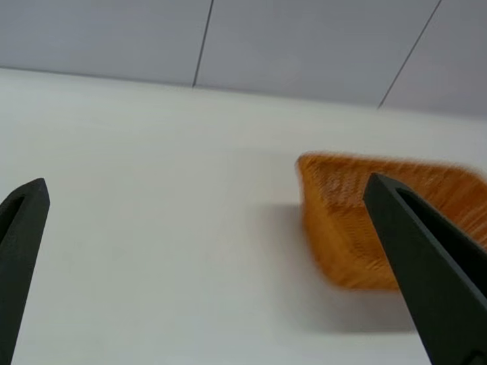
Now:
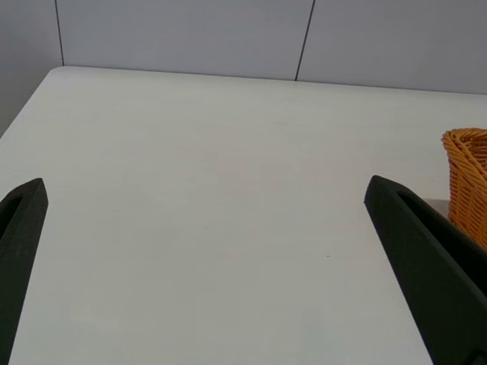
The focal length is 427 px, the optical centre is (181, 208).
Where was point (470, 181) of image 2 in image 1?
[311, 199]
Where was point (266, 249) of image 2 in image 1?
[160, 254]
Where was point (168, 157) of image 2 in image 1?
[77, 168]
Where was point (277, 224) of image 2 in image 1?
[170, 231]
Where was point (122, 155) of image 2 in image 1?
[35, 168]
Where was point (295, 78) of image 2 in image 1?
[194, 82]
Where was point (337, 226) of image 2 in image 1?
[218, 231]
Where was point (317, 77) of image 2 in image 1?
[213, 83]
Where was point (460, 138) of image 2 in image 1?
[309, 162]
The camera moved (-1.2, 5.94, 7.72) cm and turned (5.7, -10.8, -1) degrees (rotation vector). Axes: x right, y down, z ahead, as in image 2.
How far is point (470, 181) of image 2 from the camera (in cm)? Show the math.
In image 1: (311, 199)
Lens distortion: small
Without the rotation = (311, 199) rotated by (-5.7, 10.8, 1) degrees = (406, 246)
Shift in y = 246 - 181 = 65 px
Pixels from centre = 246 - 208 = 38 px
Depth = (focal length · move down - pixels from centre · move ahead) / shift = (427 · 5.94 - 38 · 7.72) / 65 = (2536.38 - 293.36) / 65 = 2243.02 / 65 = 34.5 cm
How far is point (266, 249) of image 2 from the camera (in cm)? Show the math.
In image 1: (160, 254)
Lens distortion: small
Without the rotation = (160, 254) rotated by (-5.7, 10.8, 1) degrees = (240, 299)
Shift in y = 299 - 249 = 50 px
Pixels from centre = 299 - 208 = 91 px
Depth = (focal length · move down - pixels from centre · move ahead) / shift = (427 · 5.94 - 91 · 7.72) / 50 = (2536.38 - 702.52) / 50 = 1833.86 / 50 = 36.7 cm
